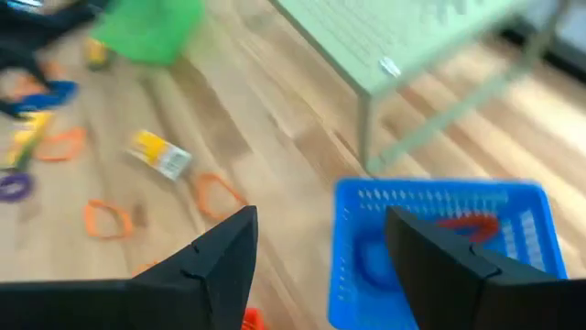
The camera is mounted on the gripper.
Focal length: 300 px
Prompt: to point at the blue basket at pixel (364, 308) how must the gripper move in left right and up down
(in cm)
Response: 4.6 right; 14.9 down

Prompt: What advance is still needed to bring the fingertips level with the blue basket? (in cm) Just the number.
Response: 9.8

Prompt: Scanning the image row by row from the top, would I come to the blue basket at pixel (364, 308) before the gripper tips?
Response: no

